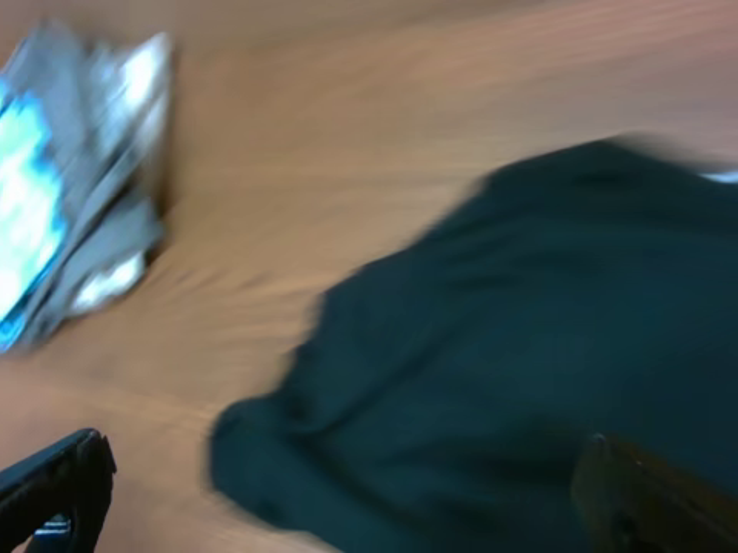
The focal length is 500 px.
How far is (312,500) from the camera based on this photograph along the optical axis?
0.372m

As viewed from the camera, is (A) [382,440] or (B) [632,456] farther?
(A) [382,440]

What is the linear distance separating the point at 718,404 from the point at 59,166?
0.567 metres

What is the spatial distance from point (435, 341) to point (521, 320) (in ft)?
0.208

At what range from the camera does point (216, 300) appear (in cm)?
45.3

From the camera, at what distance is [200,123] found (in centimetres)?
52.3

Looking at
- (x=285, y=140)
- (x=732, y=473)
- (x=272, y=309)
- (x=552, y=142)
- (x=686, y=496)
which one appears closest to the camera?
(x=686, y=496)

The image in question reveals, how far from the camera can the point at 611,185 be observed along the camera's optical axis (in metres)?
0.367

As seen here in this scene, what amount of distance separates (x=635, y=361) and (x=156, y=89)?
1.725 feet

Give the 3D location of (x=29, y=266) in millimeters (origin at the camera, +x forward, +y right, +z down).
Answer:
(453, -321, -9)

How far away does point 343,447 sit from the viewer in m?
0.376

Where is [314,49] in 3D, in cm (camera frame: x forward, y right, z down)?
(49.7, -5.5, -22.9)

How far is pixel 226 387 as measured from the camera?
0.424 meters

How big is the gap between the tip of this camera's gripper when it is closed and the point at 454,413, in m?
0.275

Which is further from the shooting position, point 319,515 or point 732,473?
point 319,515

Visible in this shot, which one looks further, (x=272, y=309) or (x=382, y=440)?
(x=272, y=309)

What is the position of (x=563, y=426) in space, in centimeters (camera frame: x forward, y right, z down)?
(33.2, 12.7, 9.8)

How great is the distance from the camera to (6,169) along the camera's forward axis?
0.482 meters

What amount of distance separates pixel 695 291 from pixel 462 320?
15.0cm

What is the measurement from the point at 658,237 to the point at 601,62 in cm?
14.9

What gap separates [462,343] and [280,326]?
0.154 metres

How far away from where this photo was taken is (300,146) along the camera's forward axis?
0.469m

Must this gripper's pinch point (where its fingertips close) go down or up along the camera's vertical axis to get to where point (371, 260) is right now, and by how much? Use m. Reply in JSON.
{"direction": "up", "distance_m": 0.048}

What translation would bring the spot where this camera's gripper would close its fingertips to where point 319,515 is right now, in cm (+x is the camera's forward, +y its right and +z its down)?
(27.3, -3.2, 14.3)

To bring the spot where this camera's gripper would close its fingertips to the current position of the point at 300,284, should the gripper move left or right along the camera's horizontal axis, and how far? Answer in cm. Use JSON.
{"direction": "left", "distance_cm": 5.4}

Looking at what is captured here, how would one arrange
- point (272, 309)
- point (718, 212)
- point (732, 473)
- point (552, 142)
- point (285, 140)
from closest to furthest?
1. point (732, 473)
2. point (718, 212)
3. point (552, 142)
4. point (272, 309)
5. point (285, 140)

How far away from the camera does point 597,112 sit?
0.385 metres
